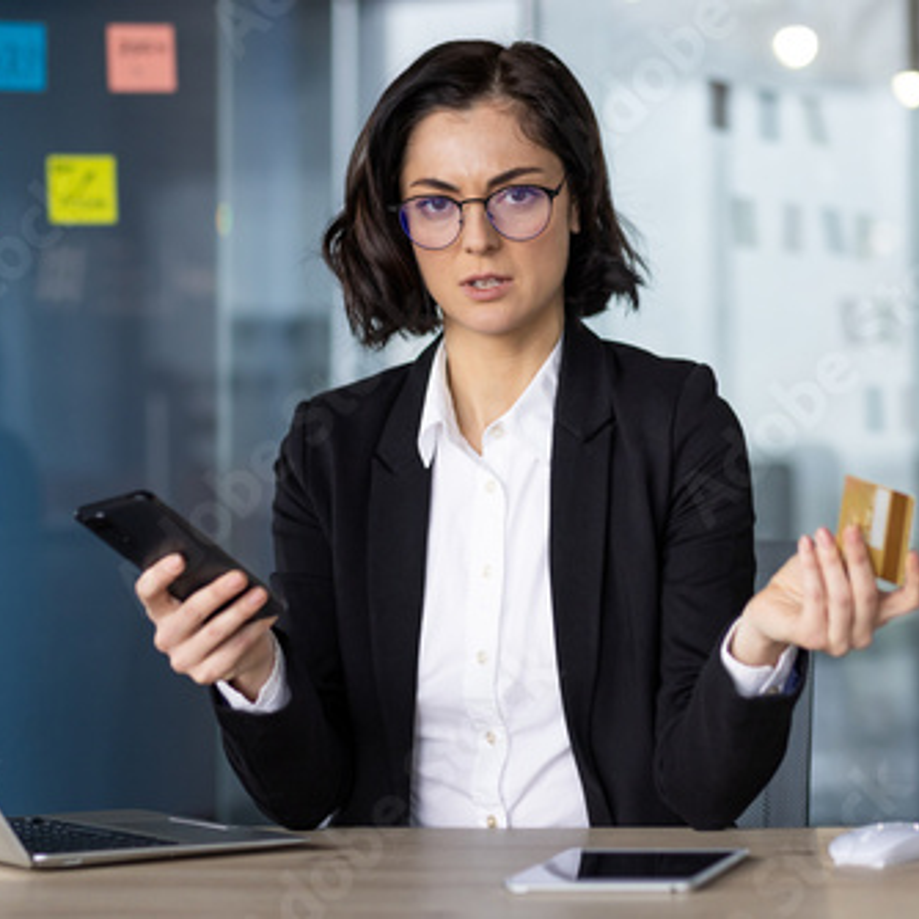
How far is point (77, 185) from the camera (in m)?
3.04
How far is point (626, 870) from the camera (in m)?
1.18
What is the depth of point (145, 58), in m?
3.05
